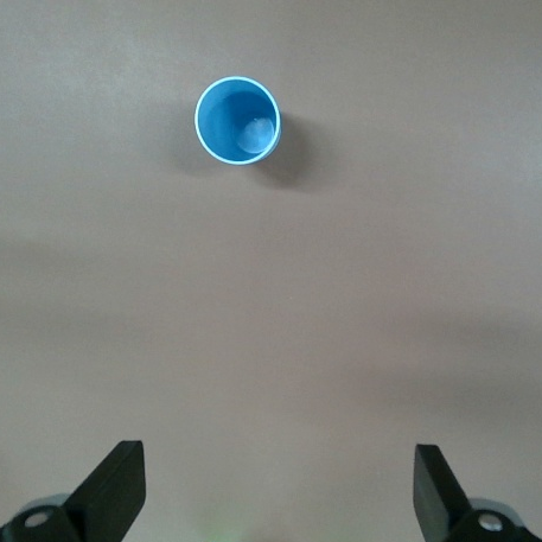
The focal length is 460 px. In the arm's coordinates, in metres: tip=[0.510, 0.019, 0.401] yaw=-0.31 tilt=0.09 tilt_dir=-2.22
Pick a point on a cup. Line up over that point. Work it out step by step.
Cup: pixel (237, 119)
Going straight down, the gripper lands at: (311, 269)
Error right in the image ≈ -0.081 m
Error up in the image ≈ 0.173 m
Image right, in the arm's axes = (cos(yaw), sin(yaw)) = (cos(-0.31), sin(-0.31)) = (0.952, -0.305)
Image up, in the arm's axes = (-sin(yaw), cos(yaw)) = (0.305, 0.952)
Move = error right × image right + error up × image up = -0.081 × (0.952, -0.305) + 0.173 × (0.305, 0.952) = (-0.024, 0.189) m
Target = tip + move = (0.510, 0.019) + (-0.024, 0.189) = (0.486, 0.208) m
Distance to move = √((-0.024)² + 0.189²) = 0.191 m
Lined up before moving (within 0.02 m)? 0.191 ≥ 0.02, so no
